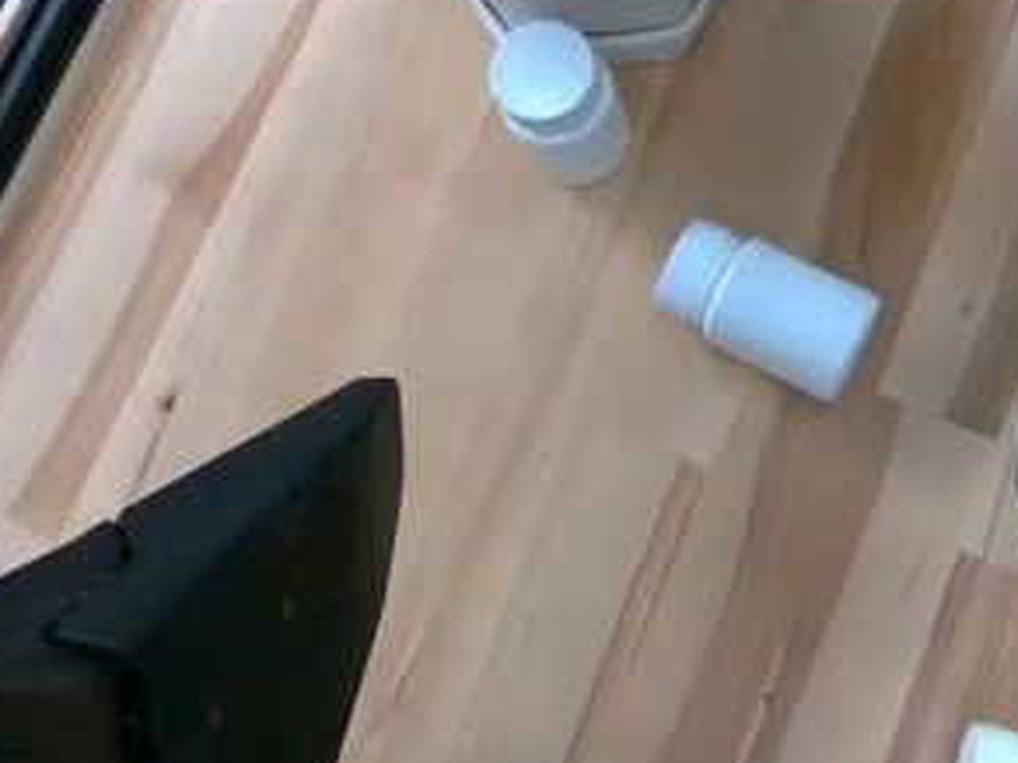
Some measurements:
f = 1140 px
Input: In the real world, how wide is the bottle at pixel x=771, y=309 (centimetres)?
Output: Somewhere near 3.8 centimetres.
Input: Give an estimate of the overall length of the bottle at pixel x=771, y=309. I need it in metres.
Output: It's about 0.070 metres long.
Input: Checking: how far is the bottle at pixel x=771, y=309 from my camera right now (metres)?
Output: Estimated at 0.379 metres.
